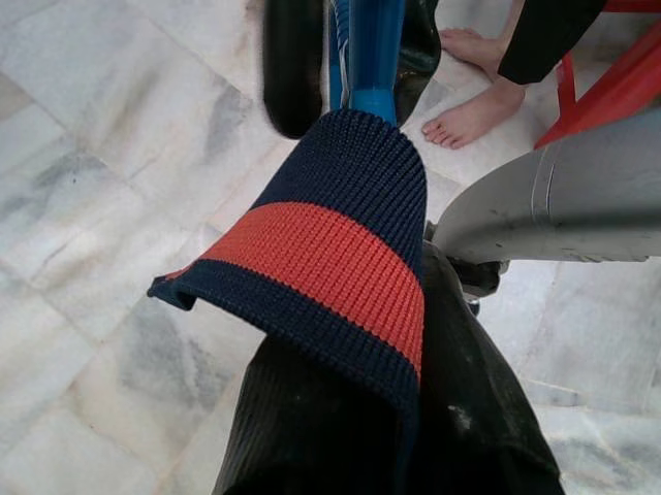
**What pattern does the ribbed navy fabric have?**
It has a wide red-orange stripe running across it.

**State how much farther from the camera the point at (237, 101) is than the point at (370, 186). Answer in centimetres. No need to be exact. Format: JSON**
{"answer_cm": 88}

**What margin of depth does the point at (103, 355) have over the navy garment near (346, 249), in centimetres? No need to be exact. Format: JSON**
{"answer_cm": 74}

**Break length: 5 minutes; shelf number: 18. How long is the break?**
5 minutes

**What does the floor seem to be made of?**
It seems to be made of marble or marble-look tiles.

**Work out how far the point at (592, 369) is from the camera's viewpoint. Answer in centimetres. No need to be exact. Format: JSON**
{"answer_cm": 84}

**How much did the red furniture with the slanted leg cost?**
The photo can't show that.

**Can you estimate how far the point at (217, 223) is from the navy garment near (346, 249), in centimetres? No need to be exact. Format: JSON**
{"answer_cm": 85}

